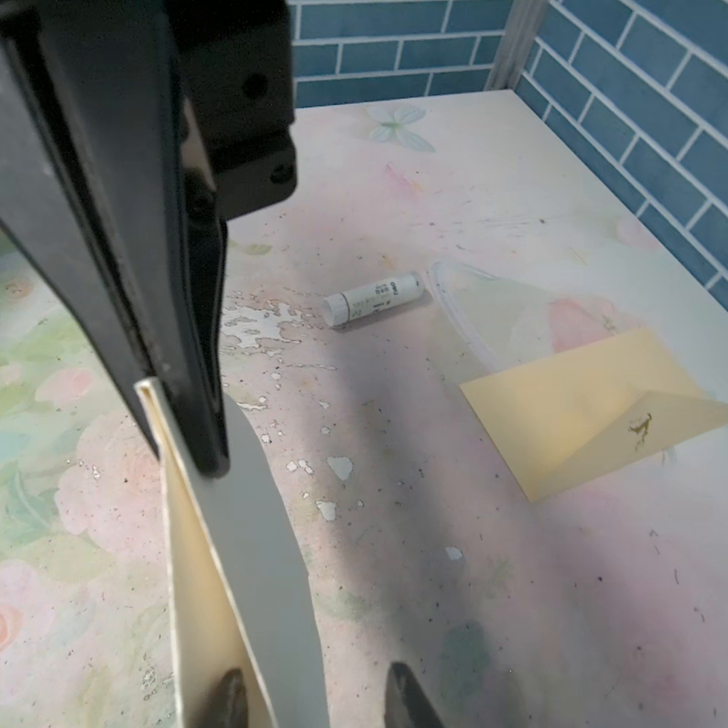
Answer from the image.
After a vertical flip of this frame, where would the plain pale-yellow paper envelope at pixel (582,411) appear: left or right? Right
If this photo were mirrored horizontally, which would appear on the left, the small white glue stick at pixel (346,306) or the plain pale-yellow paper envelope at pixel (582,411)? The plain pale-yellow paper envelope
